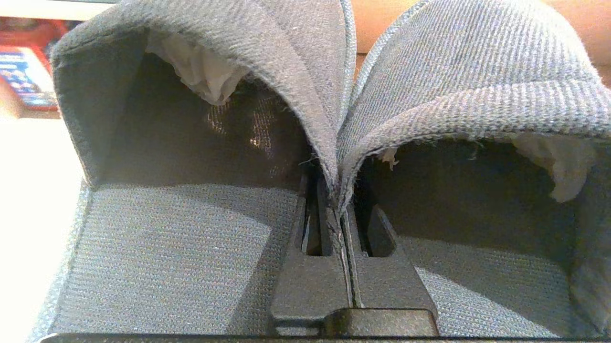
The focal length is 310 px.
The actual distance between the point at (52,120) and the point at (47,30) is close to 23 cm.
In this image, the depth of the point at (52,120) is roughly 81 cm.
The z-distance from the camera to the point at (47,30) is 72 cm.
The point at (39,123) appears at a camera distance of 81 cm.
